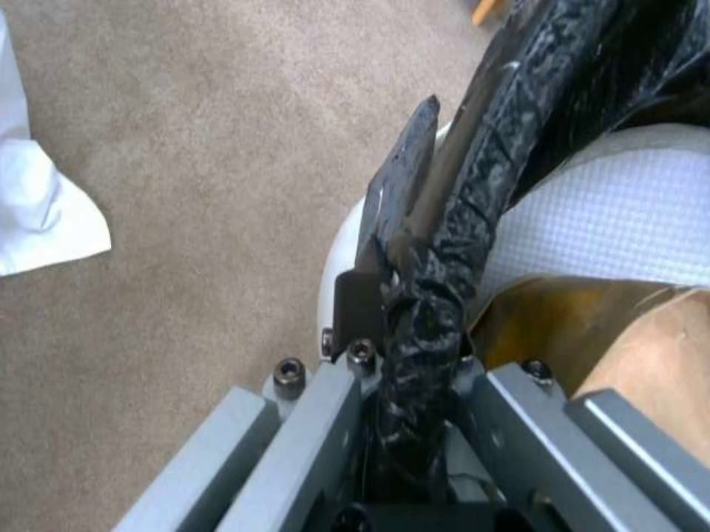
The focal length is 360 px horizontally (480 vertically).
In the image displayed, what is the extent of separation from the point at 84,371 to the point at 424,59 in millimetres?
847

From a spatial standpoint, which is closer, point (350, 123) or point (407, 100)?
point (350, 123)

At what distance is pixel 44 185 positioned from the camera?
0.381 m

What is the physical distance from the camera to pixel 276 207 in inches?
21.43

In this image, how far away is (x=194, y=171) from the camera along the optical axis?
499 mm

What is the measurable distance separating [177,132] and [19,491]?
0.349m

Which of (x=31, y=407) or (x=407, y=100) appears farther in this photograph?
(x=407, y=100)

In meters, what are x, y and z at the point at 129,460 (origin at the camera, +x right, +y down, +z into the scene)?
(-0.222, 0.148, 0.360)

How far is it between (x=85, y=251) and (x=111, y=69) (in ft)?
0.693

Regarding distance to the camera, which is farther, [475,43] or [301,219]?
[475,43]

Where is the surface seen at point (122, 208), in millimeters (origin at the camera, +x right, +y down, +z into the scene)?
(-280, -50, 439)

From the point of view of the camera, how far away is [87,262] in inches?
15.85

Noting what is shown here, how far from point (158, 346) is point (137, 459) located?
3.53 inches

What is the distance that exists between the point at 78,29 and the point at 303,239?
37.0 centimetres

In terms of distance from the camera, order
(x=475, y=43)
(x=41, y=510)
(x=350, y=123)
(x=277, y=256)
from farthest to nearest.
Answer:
(x=475, y=43), (x=350, y=123), (x=277, y=256), (x=41, y=510)

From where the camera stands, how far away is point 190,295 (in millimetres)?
441

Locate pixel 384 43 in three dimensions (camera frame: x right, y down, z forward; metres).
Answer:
(0.073, -0.385, 0.842)

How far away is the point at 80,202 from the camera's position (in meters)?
0.410

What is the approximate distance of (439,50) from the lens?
960mm

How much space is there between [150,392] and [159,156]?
0.774 ft

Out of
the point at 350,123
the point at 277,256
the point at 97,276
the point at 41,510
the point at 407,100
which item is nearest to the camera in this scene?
the point at 41,510

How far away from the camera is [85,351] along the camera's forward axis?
37.4 cm

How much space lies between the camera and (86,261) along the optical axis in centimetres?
40.3
